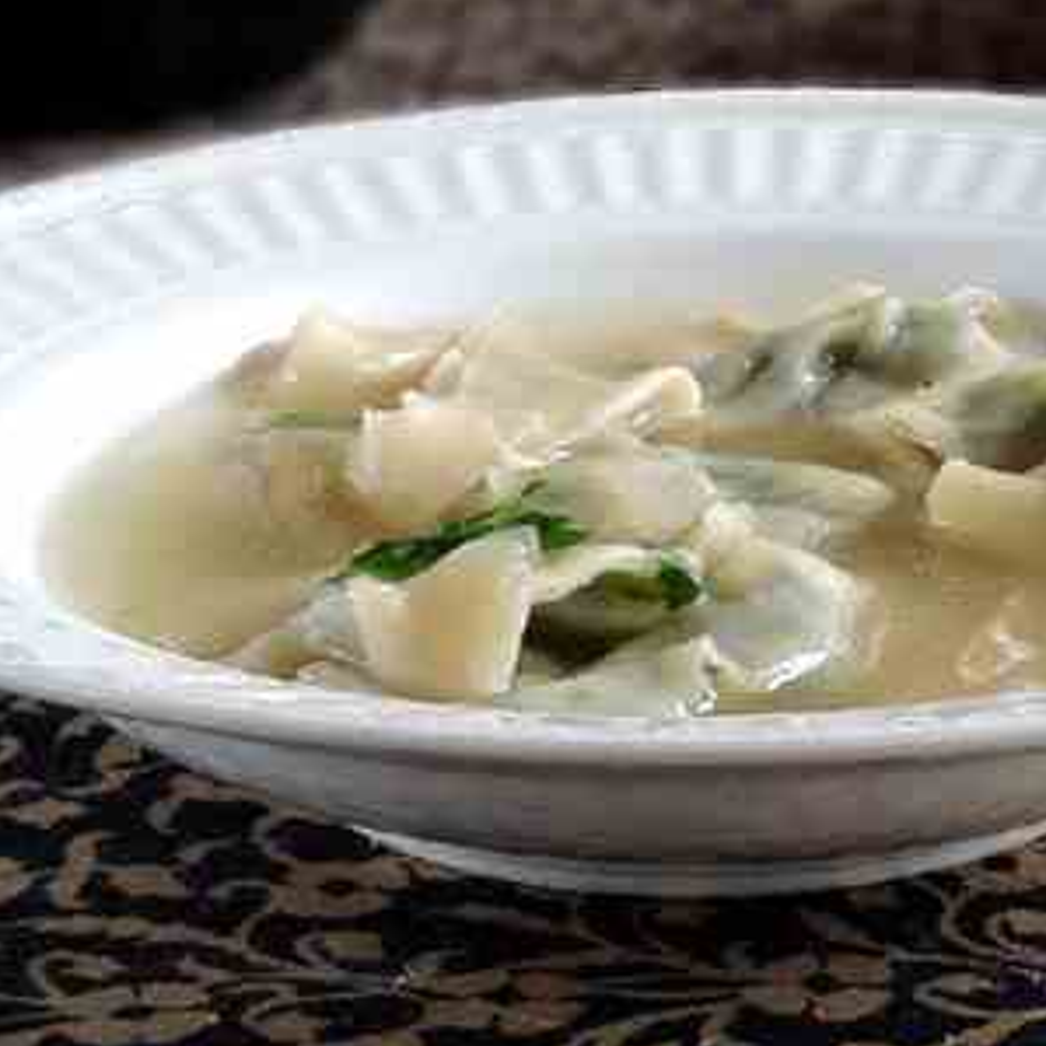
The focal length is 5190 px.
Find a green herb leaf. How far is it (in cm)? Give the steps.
Location: (460, 533)
Opposite edges: (337, 575), (575, 523)
Span in the image = sqrt((575 - 337)^2 + (575 - 523)^2) = 244 px
Real span: about 2.7 cm
Distance from the camera = focal length * real span / span in the image = 5190 * 2.7 / 244 = 57.4 cm
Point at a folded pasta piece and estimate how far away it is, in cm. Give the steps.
Location: (848, 358)
Opposite edges: (708, 393), (991, 309)
Span in the image = sqrt((991 - 708)^2 + (393 - 309)^2) = 295 px
Real span: about 3.7 cm
Distance from the camera = focal length * real span / span in the image = 5190 * 3.7 / 295 = 65.1 cm
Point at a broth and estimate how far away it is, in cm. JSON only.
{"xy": [925, 582], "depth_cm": 59.8}
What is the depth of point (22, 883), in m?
0.589
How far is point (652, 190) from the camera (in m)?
0.716
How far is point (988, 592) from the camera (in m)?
0.595
